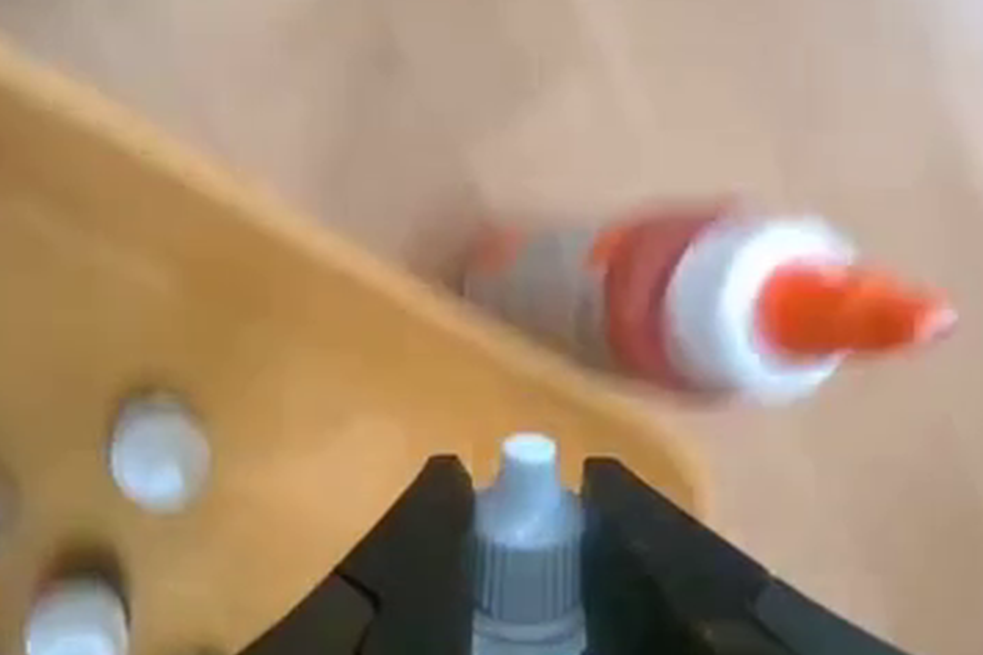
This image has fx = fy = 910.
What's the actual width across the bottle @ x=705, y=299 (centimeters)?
Approximately 3 cm
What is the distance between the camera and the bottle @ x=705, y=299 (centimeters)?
Approximately 14 cm
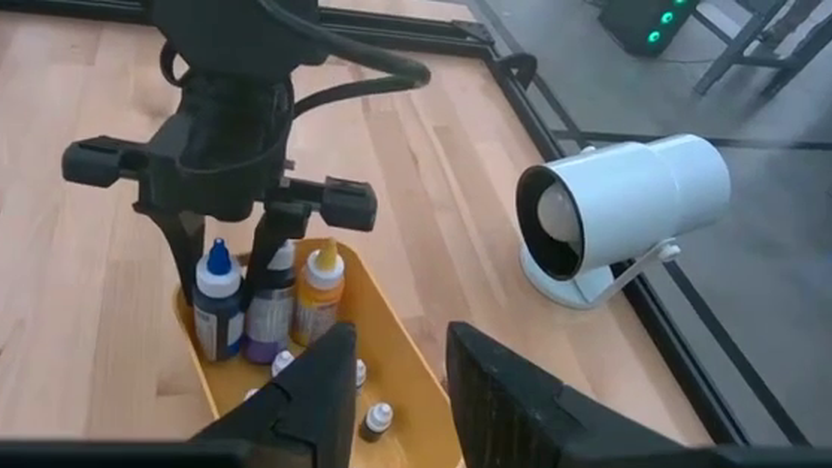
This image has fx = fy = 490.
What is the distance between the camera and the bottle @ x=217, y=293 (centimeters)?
Approximately 31 cm
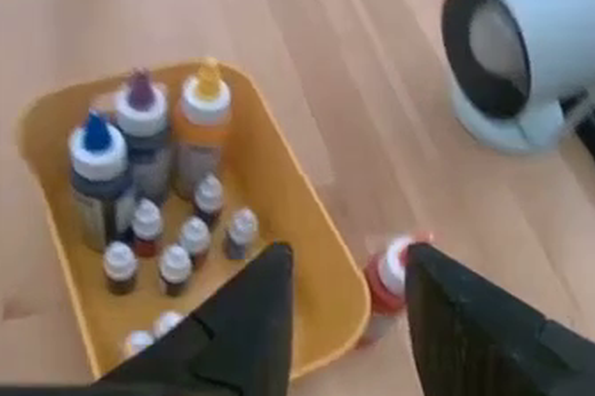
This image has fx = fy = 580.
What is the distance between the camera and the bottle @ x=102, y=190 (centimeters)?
Approximately 31 cm
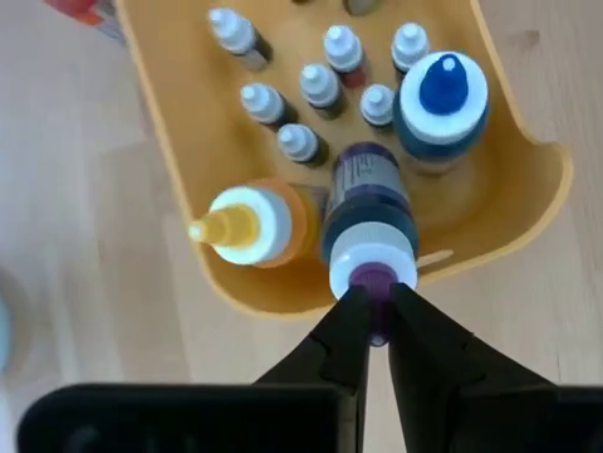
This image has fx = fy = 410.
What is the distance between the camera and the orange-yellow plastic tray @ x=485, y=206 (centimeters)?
Approximately 21 cm
